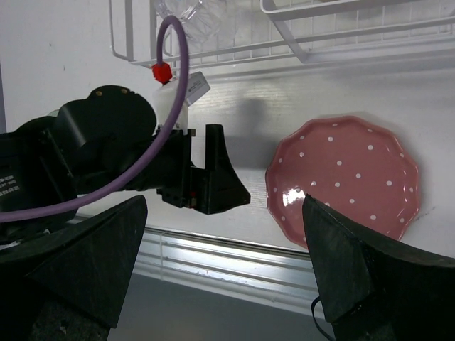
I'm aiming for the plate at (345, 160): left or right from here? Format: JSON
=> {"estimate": "right"}
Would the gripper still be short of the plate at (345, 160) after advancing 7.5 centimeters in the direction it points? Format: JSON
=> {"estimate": true}
